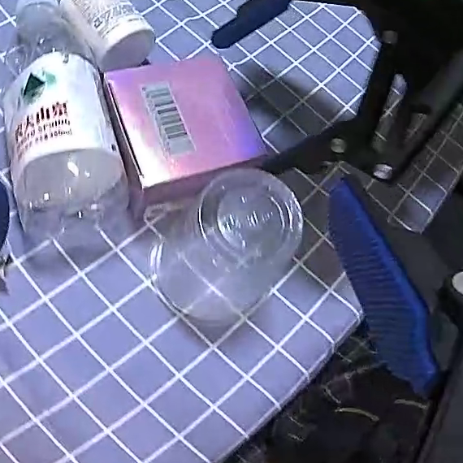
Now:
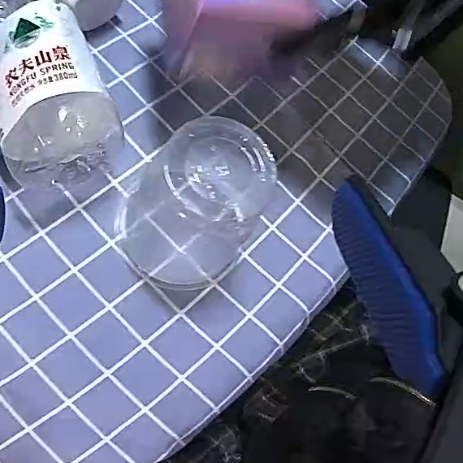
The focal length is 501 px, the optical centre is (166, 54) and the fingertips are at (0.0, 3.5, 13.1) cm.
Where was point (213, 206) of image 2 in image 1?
[242, 247]
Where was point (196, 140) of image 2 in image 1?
[226, 190]
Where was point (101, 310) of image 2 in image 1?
[137, 346]
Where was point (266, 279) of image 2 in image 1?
[293, 313]
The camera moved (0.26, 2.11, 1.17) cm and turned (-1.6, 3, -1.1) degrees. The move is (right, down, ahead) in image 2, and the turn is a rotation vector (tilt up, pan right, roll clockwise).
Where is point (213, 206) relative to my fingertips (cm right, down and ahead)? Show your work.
Same point in image 1: (242, 247)
Lens distortion: too large to triangulate
Depth ~ 21.5 cm
Right of the camera ~ 2.1 cm
Down from the camera ~ 6.8 cm
From the fingertips = (right, down, depth) - fingertips = (2.1, 6.8, 21.5) - (0.0, 3.5, 13.1) = (2.1, 3.3, 8.4) cm
Would closing now pinch that exact spot? no
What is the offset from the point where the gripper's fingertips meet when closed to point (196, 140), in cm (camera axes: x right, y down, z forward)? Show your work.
Same point in image 1: (226, 190)
Lens distortion: too large to triangulate
Depth ~ 23.3 cm
Right of the camera = (x - centre x) * depth / focal length = (196 - 166) * 23.3 / 501 = 1.4 cm
Down from the camera = (y - centre y) * depth / focal length = (140 - 54) * 23.3 / 501 = 4.0 cm
From the fingertips = (right, down, depth) - fingertips = (1.4, 4.0, 23.3) - (0.0, 3.5, 13.1) = (1.4, 0.5, 10.2) cm
Would closing now pinch that exact spot? no
